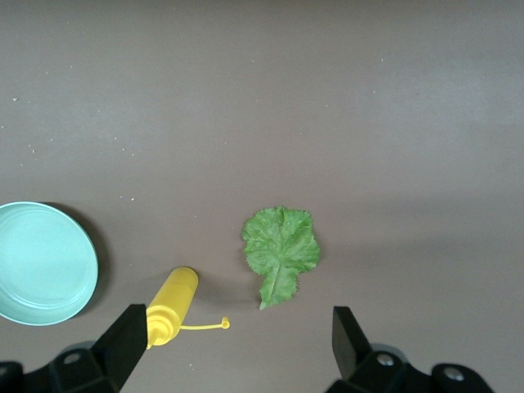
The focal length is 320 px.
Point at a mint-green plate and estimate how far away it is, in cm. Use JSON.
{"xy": [47, 255], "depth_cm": 49.8}
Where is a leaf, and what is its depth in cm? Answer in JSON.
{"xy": [282, 250], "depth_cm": 49.6}
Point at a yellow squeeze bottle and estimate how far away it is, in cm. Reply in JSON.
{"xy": [166, 311], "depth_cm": 37.6}
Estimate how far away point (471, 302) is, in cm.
52.1
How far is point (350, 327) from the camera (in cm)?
12.6
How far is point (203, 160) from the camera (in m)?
0.483
